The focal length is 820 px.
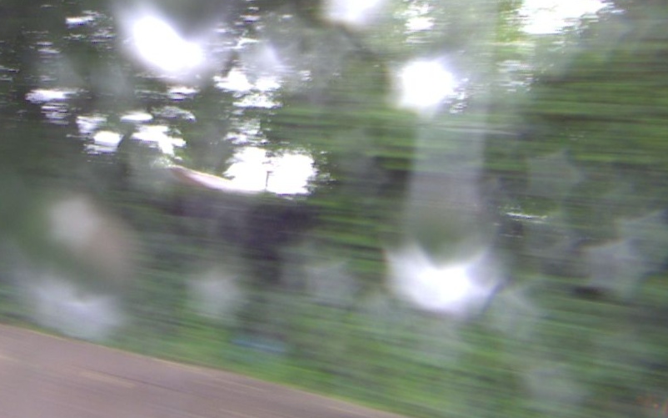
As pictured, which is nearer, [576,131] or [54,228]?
[576,131]

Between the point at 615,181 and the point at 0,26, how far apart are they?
7753mm

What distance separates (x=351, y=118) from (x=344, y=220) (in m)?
1.11

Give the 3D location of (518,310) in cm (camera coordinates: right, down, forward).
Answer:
(163, 90, 798)

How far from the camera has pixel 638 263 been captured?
8215 mm

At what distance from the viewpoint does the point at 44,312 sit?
9.85 meters

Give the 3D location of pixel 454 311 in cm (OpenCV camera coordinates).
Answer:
(106, 91, 786)

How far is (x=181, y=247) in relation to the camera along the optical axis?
10.4 metres

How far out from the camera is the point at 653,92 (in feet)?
24.6

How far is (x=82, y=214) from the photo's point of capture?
1020 centimetres

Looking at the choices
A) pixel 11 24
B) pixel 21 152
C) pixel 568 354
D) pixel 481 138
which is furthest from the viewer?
pixel 11 24

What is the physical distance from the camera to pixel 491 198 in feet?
33.9

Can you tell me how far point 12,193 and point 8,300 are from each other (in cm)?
147

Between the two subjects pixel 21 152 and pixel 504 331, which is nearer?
pixel 504 331

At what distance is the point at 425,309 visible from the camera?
7.91 metres

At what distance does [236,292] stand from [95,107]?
15.4ft

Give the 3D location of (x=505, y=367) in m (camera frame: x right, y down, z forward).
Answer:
(1.52, 1.40, 7.94)

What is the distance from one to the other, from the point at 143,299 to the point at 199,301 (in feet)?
2.24

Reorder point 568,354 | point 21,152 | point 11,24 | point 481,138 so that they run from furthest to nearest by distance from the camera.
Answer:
1. point 11,24
2. point 21,152
3. point 481,138
4. point 568,354

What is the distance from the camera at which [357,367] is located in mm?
8213

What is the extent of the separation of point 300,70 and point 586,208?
586 cm

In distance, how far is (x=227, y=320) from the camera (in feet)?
29.9

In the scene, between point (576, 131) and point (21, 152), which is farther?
point (21, 152)
